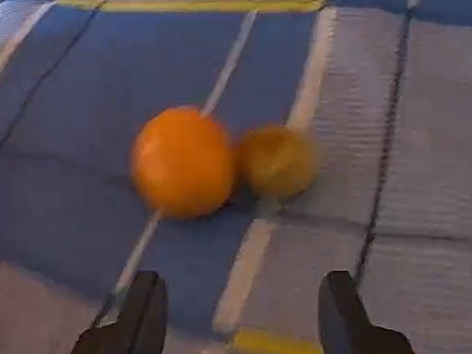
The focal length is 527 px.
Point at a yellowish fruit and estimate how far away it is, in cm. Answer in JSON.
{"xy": [277, 162], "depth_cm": 17.2}
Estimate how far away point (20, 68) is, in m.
0.266
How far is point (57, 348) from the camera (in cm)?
16.0
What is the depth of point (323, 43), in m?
0.231
